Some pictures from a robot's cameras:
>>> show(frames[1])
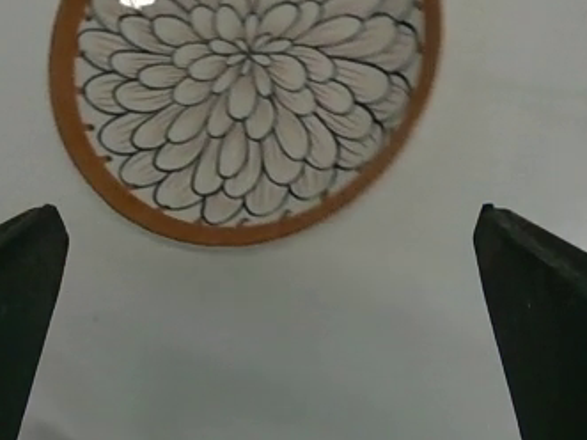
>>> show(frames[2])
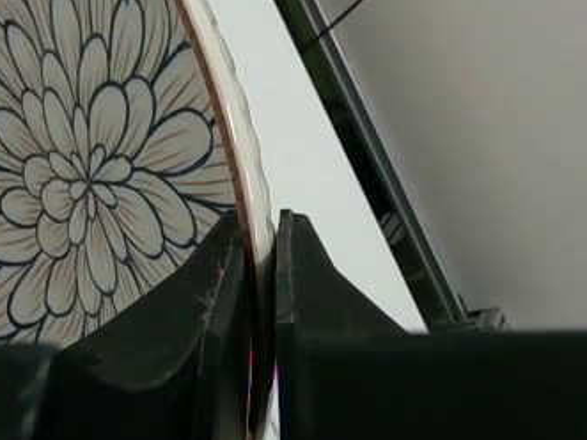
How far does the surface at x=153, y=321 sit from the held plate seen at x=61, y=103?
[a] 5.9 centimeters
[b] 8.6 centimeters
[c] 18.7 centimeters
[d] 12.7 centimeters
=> [d]
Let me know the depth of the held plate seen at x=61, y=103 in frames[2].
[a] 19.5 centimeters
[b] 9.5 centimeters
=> [a]
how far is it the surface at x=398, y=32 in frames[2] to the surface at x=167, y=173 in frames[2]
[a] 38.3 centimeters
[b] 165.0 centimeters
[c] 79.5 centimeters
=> [c]
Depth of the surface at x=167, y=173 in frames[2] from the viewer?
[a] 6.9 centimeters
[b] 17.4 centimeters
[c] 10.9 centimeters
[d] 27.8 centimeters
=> [b]
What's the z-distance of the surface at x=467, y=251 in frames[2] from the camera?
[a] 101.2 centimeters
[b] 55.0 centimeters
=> [a]
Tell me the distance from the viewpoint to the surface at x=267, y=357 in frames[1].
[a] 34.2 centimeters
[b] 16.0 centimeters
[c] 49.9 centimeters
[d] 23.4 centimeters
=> [a]
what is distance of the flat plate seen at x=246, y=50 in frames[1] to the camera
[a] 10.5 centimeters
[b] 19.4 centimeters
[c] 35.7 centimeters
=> [c]
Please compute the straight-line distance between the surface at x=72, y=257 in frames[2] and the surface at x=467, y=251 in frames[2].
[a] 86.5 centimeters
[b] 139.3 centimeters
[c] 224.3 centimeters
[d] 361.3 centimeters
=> [a]
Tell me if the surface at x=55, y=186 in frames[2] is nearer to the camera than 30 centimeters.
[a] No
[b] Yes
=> [b]
